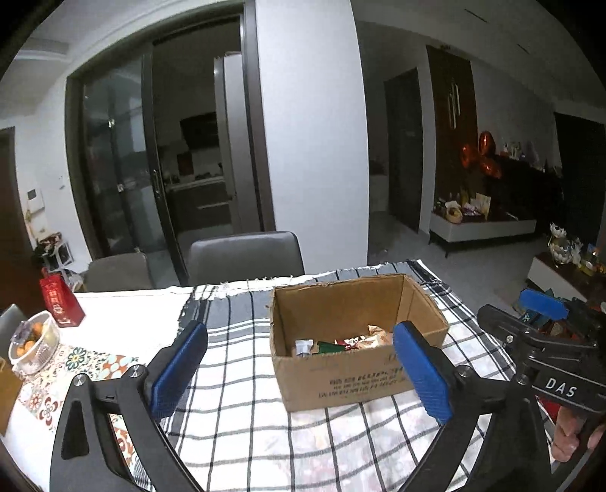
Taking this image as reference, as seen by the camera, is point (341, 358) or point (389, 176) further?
point (389, 176)

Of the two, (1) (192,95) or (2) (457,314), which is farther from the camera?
(1) (192,95)

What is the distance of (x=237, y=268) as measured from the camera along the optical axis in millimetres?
716

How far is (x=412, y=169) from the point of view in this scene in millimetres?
2581

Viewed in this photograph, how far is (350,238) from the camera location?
4.970 feet

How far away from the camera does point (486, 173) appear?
71.46 inches

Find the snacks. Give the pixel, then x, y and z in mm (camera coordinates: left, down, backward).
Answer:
[341, 343], at (-80, 165, -425)

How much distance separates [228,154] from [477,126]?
2.666m

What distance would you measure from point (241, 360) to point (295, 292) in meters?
0.188

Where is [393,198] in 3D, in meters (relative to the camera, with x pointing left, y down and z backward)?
(-1.413, -0.892, -3.246)

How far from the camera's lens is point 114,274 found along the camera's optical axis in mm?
674

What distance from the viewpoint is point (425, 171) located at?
2296 millimetres

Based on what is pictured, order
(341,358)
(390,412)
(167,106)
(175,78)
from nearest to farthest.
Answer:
(341,358)
(390,412)
(175,78)
(167,106)

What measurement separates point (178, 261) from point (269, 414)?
1.526 m

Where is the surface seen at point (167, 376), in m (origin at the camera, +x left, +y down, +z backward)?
(0.052, 0.046, -0.071)

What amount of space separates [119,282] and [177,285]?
1.039 meters

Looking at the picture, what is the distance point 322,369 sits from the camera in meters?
0.254

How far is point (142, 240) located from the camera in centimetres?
147.0
